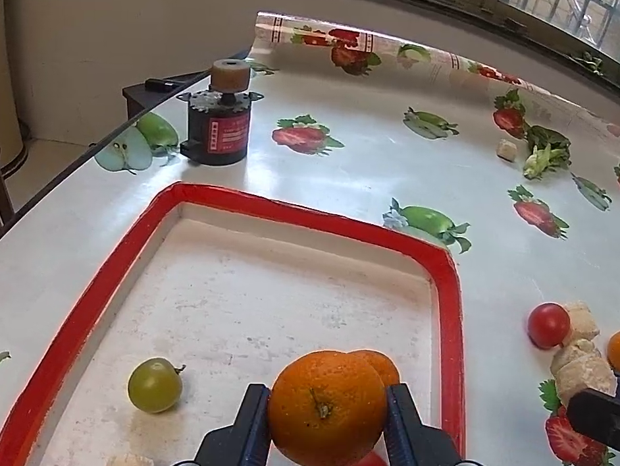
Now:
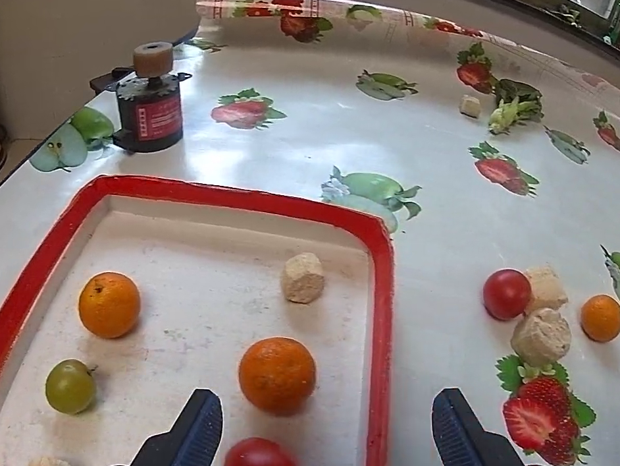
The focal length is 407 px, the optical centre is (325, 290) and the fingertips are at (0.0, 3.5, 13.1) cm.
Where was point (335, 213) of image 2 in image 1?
[402, 241]
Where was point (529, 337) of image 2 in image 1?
[570, 364]
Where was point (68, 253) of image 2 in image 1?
[143, 254]
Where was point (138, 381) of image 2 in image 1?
[222, 384]
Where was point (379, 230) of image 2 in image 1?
[444, 260]
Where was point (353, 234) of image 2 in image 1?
[418, 263]
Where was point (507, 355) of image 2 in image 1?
[547, 379]
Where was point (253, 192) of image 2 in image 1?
[325, 214]
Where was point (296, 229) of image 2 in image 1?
[364, 253]
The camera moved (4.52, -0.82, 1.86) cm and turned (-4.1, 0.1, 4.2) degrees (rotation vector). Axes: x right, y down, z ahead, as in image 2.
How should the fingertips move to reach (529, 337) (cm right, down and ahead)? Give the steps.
Match in image 1: (570, 364)
Lens distortion: too large to triangulate
Depth by eye ≈ 22.2 cm
Right of the camera ≈ 12.3 cm
Down from the camera ≈ 2.8 cm
Offset = (right, down, depth) − fingertips = (12.3, 2.8, 22.2) − (0.0, 3.5, 13.1) = (12.3, -0.7, 9.1) cm
Would the fingertips close on that exact spot? no
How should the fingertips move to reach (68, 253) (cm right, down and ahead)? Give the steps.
Match in image 1: (143, 254)
Lens distortion: too large to triangulate
Depth by eye ≈ 22.6 cm
Right of the camera ≈ -16.7 cm
Down from the camera ≈ -2.4 cm
Offset = (right, down, depth) − fingertips = (-16.7, -2.4, 22.6) − (0.0, 3.5, 13.1) = (-16.7, -5.9, 9.5) cm
Would the fingertips close on that exact spot? no
